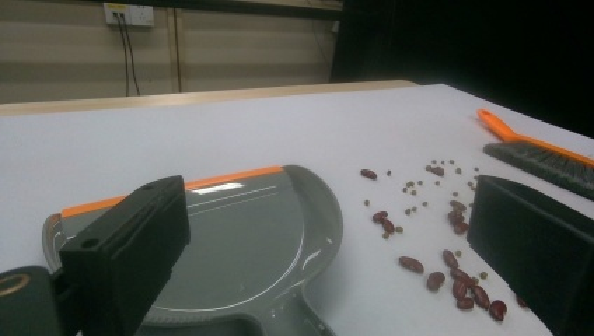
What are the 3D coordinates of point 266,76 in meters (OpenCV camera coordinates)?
(-0.165, -0.497, 1.641)

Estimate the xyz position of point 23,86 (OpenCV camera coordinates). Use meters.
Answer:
(-0.982, -0.294, 1.081)

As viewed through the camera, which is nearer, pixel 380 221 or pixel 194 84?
pixel 380 221

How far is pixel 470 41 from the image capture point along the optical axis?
1.019m

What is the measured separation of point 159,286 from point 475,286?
0.210 m

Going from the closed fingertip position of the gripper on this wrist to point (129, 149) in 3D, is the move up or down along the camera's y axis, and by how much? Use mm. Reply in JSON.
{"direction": "up", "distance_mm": 26}

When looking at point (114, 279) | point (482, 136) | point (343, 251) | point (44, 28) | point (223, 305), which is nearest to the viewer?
point (114, 279)

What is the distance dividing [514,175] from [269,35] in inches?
55.79

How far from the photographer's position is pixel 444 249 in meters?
0.233

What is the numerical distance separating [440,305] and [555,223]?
0.148m

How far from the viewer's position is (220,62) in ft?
4.860

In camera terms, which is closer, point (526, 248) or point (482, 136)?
point (526, 248)

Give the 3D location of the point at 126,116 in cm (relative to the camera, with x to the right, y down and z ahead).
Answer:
(-19.9, -6.0, 35.3)

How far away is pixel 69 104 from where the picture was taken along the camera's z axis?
406 mm

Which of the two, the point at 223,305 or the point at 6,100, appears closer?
the point at 223,305

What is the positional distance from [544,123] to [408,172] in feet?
1.300

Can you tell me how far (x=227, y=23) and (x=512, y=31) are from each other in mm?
1122

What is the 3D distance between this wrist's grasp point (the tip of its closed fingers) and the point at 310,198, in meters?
0.137

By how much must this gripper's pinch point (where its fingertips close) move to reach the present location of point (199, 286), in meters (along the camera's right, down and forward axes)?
(-0.067, 0.062, 0.064)

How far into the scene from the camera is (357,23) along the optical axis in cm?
145.0

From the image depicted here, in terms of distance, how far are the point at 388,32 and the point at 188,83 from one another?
3.203 feet

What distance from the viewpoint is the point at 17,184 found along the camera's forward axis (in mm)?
234

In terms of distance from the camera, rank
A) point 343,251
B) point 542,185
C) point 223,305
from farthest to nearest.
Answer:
point 542,185 > point 343,251 > point 223,305

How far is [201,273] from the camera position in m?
0.186

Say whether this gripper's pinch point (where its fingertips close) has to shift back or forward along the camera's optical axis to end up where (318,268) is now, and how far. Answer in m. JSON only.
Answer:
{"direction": "forward", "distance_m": 0.089}

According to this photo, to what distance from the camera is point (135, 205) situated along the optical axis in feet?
0.235

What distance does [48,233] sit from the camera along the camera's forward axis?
19.4 centimetres
